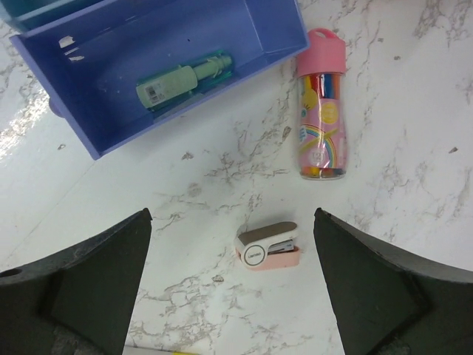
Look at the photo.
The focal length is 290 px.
To center the gripper on the purple-blue bin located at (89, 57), go left or right?
[1] right [2] left
[2] left
How far in the gripper's pointing direction does the purple-blue bin lie beyond the fingertips?
[1] 14 cm [2] 21 cm
[1] 14 cm
